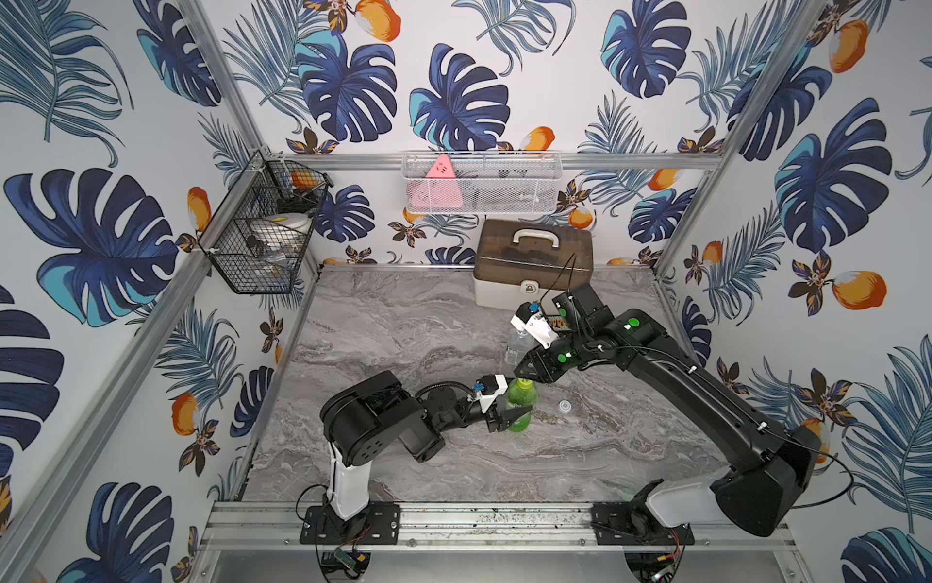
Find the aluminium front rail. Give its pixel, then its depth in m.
(497, 524), 0.772 m
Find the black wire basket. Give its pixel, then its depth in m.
(257, 240), 0.841 m
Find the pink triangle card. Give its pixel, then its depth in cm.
(439, 189), 91.4 cm
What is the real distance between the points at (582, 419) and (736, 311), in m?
0.476
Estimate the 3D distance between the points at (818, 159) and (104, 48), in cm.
124.0
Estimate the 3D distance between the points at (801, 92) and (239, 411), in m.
1.421
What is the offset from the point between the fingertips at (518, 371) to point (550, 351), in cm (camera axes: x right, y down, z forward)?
4.5, -5.3, -8.6
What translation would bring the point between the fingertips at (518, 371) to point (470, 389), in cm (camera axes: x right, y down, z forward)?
-9.8, 2.6, -4.5
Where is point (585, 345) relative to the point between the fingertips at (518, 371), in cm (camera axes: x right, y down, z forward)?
7.8, -7.2, -17.9
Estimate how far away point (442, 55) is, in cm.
77.7
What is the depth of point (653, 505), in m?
0.637
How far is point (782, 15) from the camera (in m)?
0.731
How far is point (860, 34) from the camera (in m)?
0.630
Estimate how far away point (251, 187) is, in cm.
86.2
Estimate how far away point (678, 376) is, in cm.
47.4
